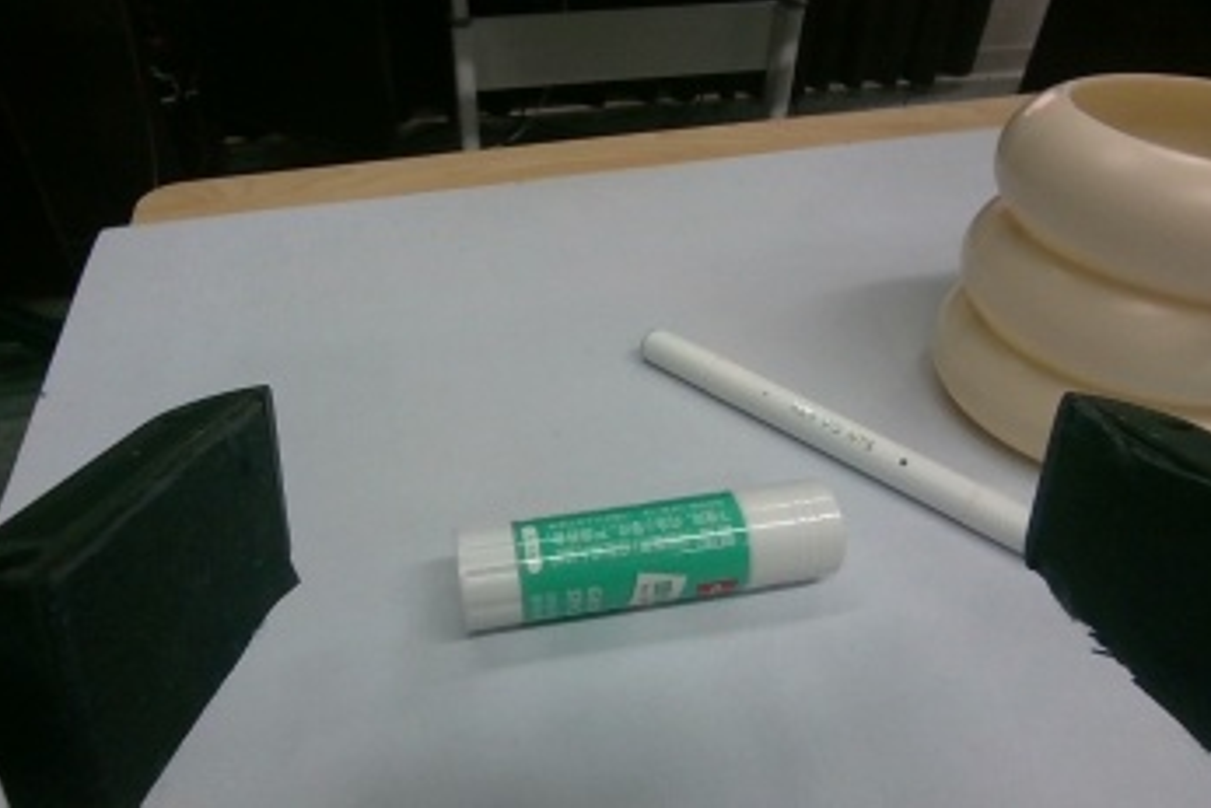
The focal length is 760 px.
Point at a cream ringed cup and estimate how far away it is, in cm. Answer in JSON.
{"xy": [1149, 253], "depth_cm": 18.8}
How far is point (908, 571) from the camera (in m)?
0.207
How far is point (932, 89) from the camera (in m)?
2.539
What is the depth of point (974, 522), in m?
0.214
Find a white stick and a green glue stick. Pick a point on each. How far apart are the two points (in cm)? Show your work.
White stick: at (824, 435), depth ≈ 23.7 cm
Green glue stick: at (649, 550), depth ≈ 18.4 cm
Gap across the image ≈ 6.4 cm
Depth gap = 23.7 − 18.4 = 5.3 cm
Distance = √(gap across the image² + depth gap²) = √(6.4² + 5.3²) = 8.3 cm
